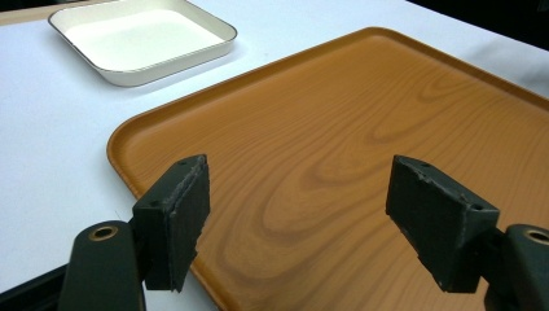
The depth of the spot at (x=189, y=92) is 25.6 centimetres.
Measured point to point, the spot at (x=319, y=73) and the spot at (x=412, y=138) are 11.6 centimetres apart.
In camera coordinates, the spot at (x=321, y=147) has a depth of 22.1 centimetres.
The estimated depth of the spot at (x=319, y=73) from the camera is 29.8 centimetres.
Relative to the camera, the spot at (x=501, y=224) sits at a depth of 19.0 centimetres.
